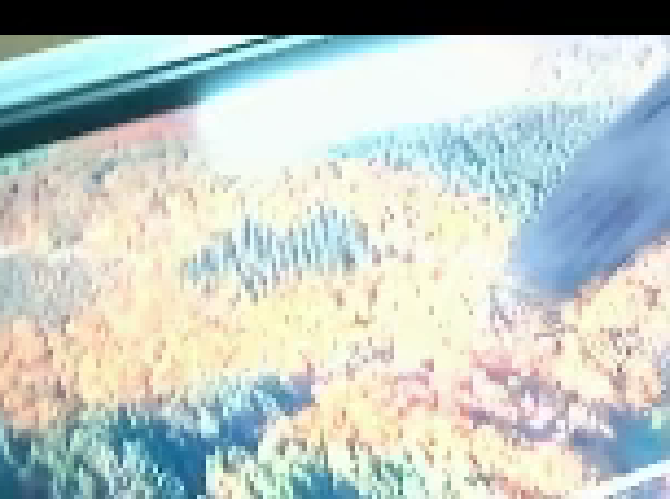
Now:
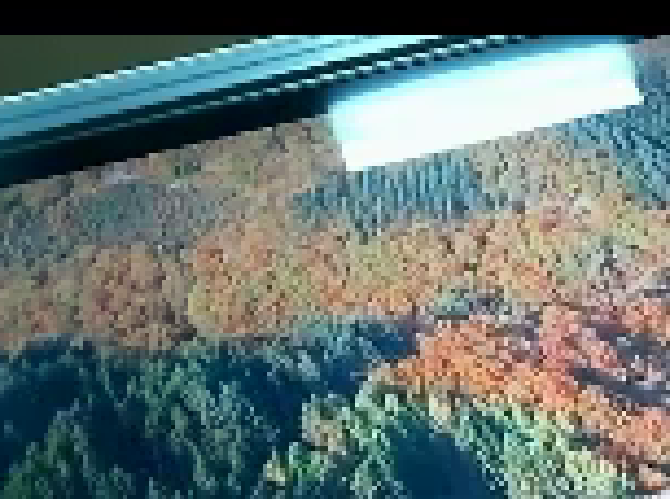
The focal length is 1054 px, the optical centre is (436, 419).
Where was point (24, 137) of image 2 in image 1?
out of view
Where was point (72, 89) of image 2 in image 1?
out of view
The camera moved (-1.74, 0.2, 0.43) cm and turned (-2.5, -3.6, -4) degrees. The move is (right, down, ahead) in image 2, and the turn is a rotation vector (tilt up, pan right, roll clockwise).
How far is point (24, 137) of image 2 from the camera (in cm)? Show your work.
Match in image 1: out of view, so can't triangulate
Estimated depth ≈ 63.6 cm
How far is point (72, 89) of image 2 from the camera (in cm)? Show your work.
Match in image 1: out of view, so can't triangulate
Estimated depth ≈ 64.5 cm
